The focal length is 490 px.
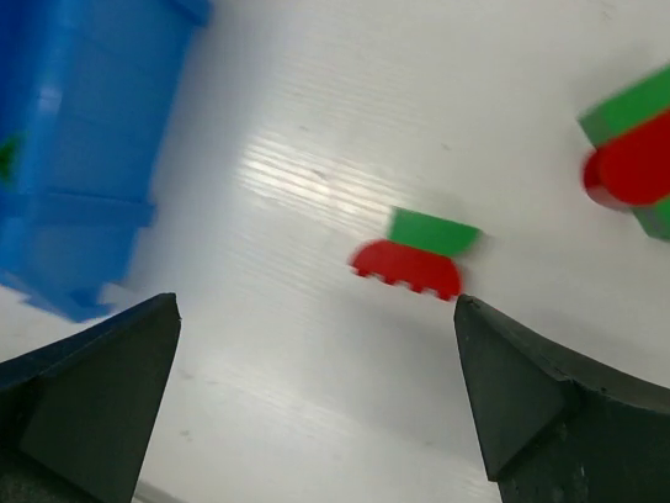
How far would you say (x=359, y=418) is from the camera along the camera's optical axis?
0.30m

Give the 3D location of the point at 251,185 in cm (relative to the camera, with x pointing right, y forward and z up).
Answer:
(-5.4, 31.1, 4.2)

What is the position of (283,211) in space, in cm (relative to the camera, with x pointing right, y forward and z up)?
(-3.3, 30.8, 2.5)

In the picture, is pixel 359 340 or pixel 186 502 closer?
pixel 359 340

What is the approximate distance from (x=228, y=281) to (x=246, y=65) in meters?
0.14

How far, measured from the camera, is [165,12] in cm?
27.7

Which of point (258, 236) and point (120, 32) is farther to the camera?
point (258, 236)

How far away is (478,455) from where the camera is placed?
29.0 cm

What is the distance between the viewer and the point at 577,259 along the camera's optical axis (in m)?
0.28

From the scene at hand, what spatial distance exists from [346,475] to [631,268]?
0.21 m

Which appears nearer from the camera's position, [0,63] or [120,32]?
[120,32]

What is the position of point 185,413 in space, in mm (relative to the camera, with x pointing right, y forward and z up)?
(-101, 325, -109)

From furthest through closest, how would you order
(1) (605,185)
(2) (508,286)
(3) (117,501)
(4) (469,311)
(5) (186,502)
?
(5) (186,502), (2) (508,286), (1) (605,185), (4) (469,311), (3) (117,501)

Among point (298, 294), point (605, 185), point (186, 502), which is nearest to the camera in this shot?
point (605, 185)

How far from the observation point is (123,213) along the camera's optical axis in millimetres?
289

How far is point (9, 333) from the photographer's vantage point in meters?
0.35

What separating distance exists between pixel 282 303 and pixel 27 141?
16.4 centimetres

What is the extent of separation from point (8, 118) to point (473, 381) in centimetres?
36.6

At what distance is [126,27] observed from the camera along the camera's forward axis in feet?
0.81

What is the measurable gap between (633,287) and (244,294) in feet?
0.76

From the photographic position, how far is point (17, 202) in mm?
215

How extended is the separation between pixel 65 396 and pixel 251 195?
231 mm

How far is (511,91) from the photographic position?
11.01 inches
